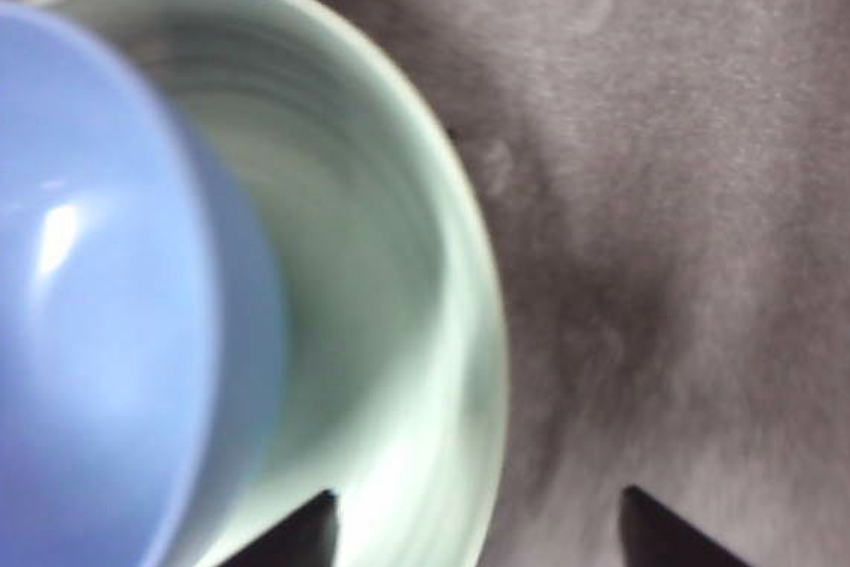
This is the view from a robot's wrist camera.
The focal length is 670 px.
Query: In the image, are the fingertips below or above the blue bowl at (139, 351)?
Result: below
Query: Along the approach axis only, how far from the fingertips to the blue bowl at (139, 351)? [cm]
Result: approx. 7.9 cm
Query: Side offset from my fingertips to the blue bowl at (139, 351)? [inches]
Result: 3.9 in left
